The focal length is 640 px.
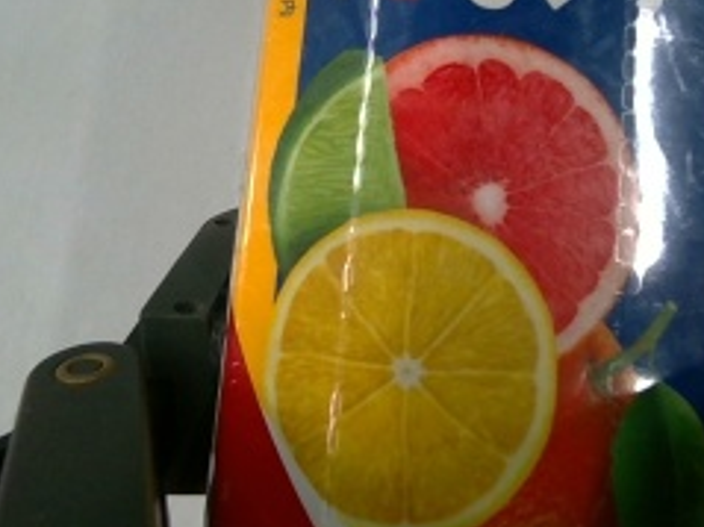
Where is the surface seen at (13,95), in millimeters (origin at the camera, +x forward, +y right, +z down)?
(161, -84, -42)

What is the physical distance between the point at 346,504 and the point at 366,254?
26mm

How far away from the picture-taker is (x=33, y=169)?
0.159 metres

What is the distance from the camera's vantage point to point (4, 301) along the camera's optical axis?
156mm

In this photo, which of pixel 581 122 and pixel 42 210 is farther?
pixel 42 210

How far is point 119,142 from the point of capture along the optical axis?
16.0 centimetres

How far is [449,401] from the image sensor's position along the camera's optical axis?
66 millimetres

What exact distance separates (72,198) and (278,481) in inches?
4.55

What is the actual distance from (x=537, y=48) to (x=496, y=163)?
0.041ft

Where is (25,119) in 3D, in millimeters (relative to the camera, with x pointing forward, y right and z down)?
(160, -81, -36)

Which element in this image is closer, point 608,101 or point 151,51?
point 608,101

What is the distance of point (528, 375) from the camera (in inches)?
2.56

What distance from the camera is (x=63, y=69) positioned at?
0.162 m

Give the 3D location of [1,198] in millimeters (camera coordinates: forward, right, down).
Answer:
(158, -85, -16)

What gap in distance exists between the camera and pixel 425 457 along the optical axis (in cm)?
6.6

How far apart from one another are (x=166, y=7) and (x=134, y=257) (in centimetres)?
6.5

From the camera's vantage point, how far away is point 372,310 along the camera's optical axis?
0.067 m

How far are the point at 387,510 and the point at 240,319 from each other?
0.025 meters

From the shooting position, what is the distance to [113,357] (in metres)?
0.075

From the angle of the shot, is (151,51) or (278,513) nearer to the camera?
(278,513)
